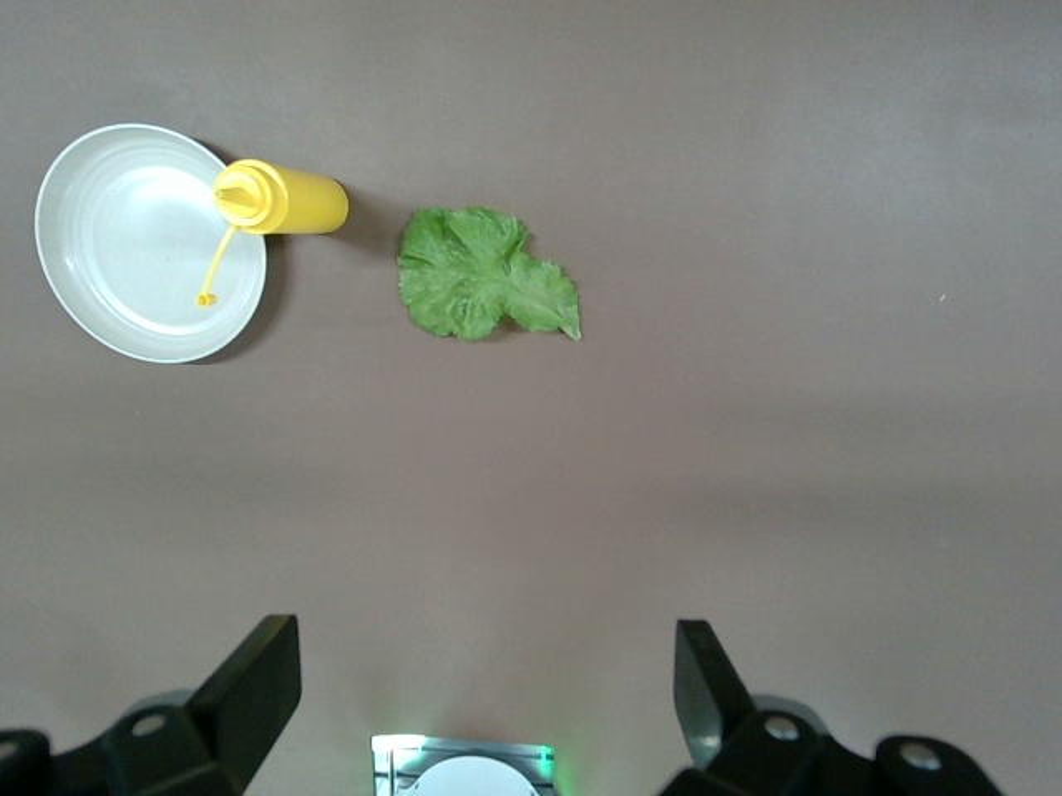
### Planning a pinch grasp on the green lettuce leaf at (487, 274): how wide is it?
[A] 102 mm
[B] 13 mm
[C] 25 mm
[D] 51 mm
A

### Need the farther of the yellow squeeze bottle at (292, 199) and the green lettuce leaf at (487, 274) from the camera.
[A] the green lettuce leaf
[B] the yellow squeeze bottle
A

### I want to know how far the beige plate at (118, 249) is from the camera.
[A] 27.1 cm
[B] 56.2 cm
B

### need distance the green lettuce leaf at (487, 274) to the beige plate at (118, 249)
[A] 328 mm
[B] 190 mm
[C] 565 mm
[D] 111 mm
A

